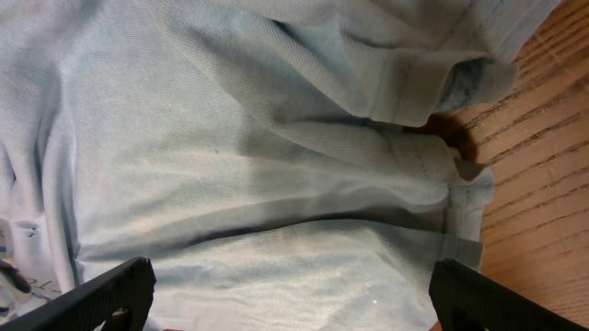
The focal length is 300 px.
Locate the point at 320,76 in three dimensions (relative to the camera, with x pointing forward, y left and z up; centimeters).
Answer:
(10.8, -1.0, 3.2)

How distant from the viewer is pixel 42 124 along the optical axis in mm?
163

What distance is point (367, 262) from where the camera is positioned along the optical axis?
0.147 metres

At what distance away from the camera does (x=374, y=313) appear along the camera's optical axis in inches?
6.79

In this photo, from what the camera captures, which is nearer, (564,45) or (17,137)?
(564,45)

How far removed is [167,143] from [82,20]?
0.061m

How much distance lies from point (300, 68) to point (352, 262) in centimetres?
9.8

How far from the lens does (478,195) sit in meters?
0.121

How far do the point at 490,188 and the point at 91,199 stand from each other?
214mm

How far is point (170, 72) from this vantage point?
128 mm

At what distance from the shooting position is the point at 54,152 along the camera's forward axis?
6.76 inches

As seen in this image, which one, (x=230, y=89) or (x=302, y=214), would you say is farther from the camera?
(x=302, y=214)

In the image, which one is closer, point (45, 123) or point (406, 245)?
point (406, 245)

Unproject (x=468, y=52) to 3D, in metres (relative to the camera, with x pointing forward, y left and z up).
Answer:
(0.095, -0.057, 0.036)

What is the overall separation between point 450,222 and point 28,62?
0.680ft

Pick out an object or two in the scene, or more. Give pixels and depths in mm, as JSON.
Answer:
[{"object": "folded sleeve hem", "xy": [414, 92], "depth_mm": 101}]

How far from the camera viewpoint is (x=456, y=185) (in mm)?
118

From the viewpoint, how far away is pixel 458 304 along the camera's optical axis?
0.263 ft
